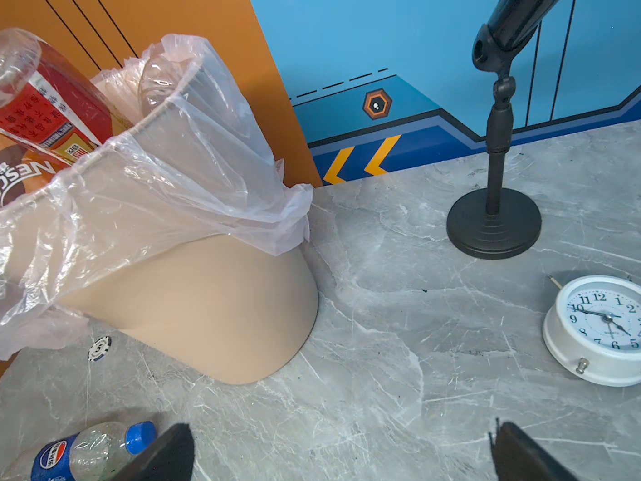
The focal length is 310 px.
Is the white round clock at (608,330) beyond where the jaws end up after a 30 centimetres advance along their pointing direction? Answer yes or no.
No.
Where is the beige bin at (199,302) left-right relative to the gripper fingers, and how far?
Left 11.9 centimetres.
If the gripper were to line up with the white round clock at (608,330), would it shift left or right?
Right.
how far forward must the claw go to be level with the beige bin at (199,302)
15.9 centimetres.
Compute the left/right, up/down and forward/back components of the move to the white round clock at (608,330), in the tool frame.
Right 23.6 centimetres, down 8.2 centimetres, forward 15.0 centimetres.
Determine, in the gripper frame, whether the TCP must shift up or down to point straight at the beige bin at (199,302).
Down.
